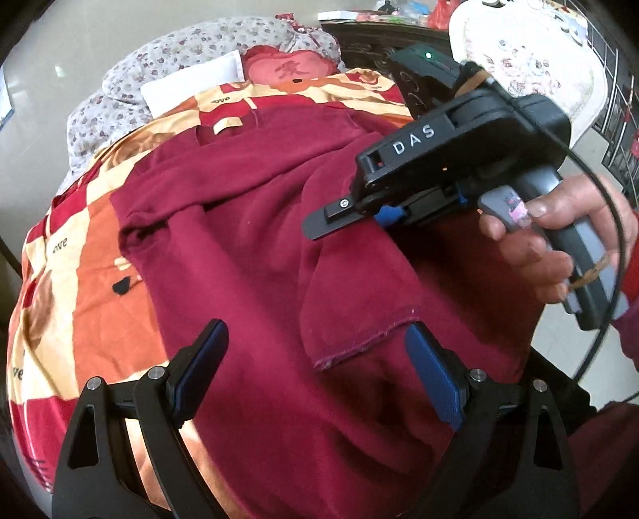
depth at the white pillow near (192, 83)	0.64 m
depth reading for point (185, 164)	0.28 m
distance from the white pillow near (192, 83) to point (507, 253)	1.00 m
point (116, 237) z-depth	0.25 m
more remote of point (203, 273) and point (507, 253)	point (203, 273)
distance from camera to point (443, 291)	0.18 m
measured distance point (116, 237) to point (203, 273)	0.19 m
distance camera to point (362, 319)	0.16 m
